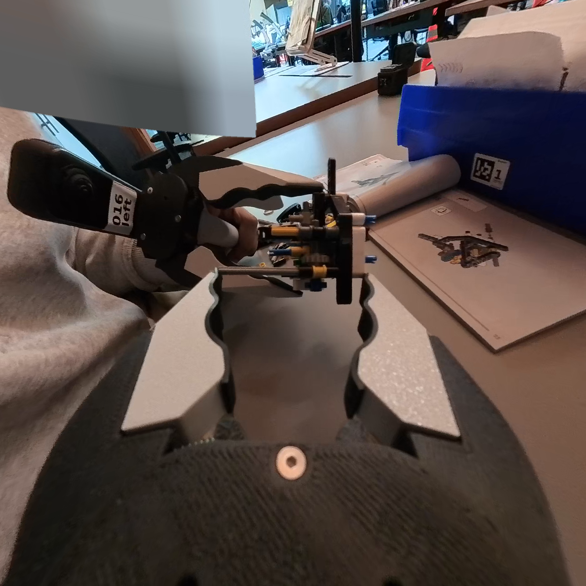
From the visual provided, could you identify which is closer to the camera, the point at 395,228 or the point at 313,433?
the point at 313,433

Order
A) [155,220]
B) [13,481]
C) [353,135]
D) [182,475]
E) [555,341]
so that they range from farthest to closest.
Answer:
1. [353,135]
2. [155,220]
3. [555,341]
4. [13,481]
5. [182,475]

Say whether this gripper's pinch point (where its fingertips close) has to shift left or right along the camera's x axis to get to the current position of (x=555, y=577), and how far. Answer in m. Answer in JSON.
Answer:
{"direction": "right", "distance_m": 0.042}

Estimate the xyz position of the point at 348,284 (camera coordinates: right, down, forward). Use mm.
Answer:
(32, -5, 143)

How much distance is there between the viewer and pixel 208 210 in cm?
22.2

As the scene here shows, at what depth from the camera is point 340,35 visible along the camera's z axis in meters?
3.198

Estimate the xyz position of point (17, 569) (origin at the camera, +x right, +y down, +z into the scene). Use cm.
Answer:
(-4.5, 4.5, 4.0)

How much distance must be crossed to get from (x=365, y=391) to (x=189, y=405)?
48mm

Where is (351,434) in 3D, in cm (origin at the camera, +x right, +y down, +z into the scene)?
(1.4, 3.3, 5.8)

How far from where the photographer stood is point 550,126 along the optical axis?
0.196m

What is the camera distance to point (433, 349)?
0.081m

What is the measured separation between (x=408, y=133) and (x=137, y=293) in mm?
426

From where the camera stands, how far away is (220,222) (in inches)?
8.90

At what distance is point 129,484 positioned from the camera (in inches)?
1.91

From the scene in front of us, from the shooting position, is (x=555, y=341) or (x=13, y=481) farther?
(x=555, y=341)

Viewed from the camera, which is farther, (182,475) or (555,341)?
(555,341)

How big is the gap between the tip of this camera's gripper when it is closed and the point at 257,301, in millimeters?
121

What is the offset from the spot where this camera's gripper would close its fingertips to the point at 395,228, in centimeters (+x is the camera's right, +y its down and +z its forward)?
(11.7, -6.0, 12.8)

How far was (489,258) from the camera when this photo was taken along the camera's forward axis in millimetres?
220

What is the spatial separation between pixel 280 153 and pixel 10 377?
0.591m

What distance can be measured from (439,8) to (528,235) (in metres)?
2.696

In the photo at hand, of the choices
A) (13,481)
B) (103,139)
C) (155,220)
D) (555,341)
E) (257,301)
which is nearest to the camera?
(13,481)

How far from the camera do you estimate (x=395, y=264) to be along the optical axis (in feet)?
0.823

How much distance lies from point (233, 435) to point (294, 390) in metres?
0.139

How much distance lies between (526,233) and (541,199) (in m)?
0.035

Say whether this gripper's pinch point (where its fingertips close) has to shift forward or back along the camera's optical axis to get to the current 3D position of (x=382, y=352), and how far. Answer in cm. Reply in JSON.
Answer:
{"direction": "back", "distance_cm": 7.3}

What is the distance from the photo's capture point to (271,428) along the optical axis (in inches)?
6.88
